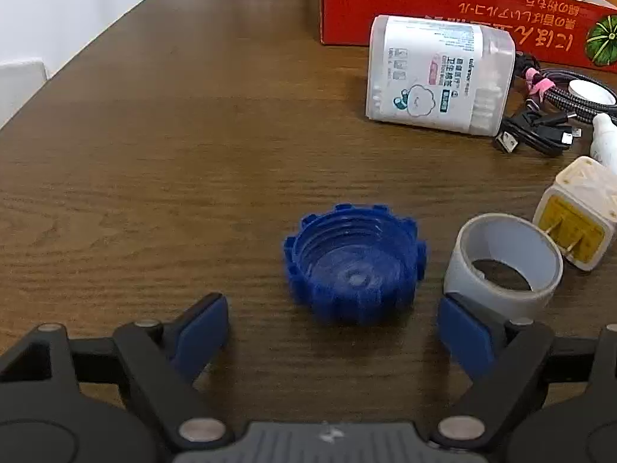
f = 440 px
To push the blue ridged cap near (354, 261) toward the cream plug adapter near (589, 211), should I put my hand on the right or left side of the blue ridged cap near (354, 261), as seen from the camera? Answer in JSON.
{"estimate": "left"}

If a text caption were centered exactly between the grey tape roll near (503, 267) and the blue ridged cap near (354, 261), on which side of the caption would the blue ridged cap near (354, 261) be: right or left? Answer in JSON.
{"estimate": "left"}

